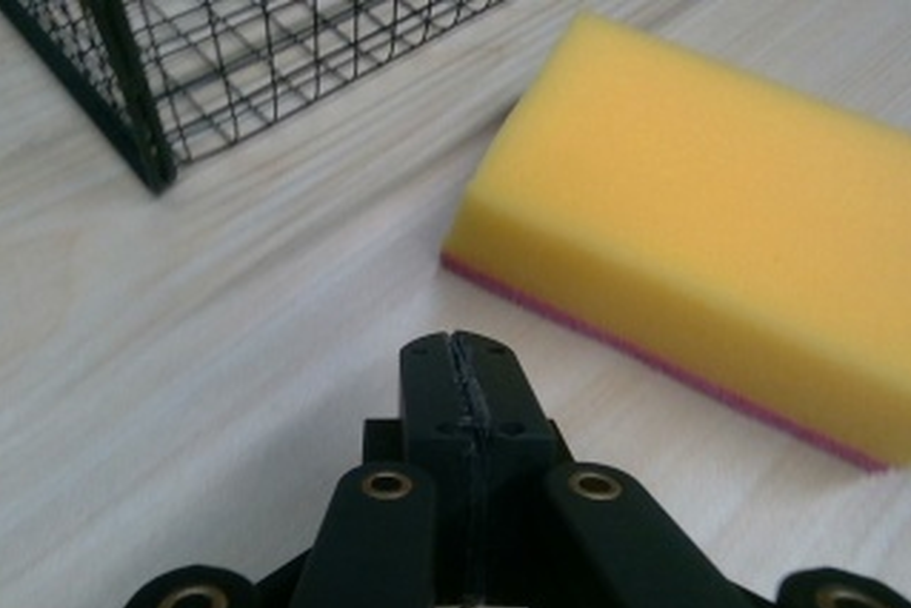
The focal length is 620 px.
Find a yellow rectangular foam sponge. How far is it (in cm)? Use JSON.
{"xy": [752, 235], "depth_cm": 12.6}
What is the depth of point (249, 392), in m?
0.136
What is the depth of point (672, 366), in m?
0.141
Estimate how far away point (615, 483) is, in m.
0.072
